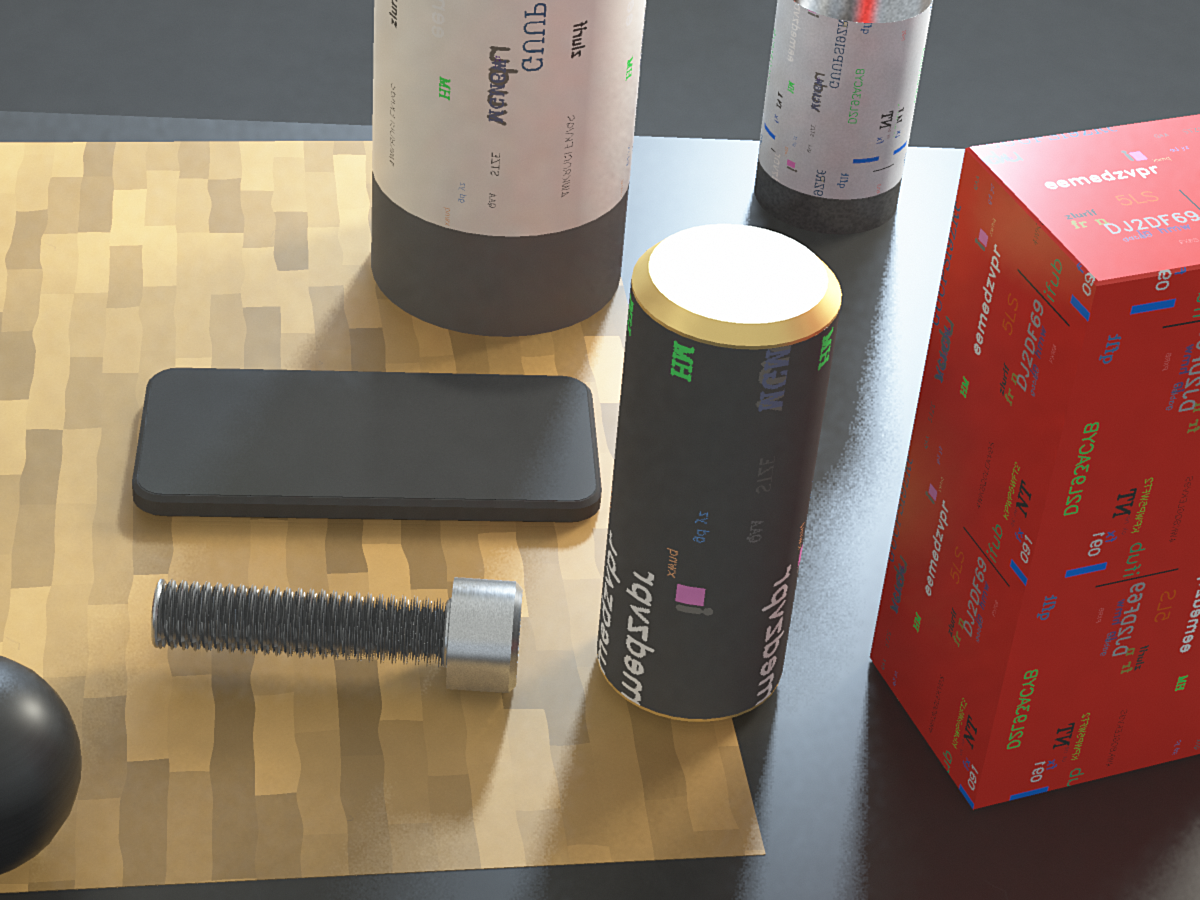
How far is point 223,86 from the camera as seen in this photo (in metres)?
2.631

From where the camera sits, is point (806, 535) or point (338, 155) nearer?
point (806, 535)

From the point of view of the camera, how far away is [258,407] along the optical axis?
745mm

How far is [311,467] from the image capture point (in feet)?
2.370

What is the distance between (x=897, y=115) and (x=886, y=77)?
19 millimetres

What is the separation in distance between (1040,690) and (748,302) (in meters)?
0.130

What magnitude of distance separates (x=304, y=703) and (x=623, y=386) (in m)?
0.130

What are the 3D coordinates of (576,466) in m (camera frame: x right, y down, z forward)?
(-0.007, 0.005, 0.732)

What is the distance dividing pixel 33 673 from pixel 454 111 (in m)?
0.249

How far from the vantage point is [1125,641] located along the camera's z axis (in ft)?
2.026

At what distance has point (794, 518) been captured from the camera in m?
0.621

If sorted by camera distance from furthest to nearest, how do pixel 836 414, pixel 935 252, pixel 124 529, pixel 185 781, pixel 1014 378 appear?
pixel 935 252 → pixel 836 414 → pixel 124 529 → pixel 185 781 → pixel 1014 378

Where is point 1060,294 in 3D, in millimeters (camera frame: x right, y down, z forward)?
(107, -36, 551)

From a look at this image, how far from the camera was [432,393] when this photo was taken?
2.484 ft

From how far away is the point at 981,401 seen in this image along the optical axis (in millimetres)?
595

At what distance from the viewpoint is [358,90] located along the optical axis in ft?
8.680

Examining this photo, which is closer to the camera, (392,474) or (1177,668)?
(1177,668)
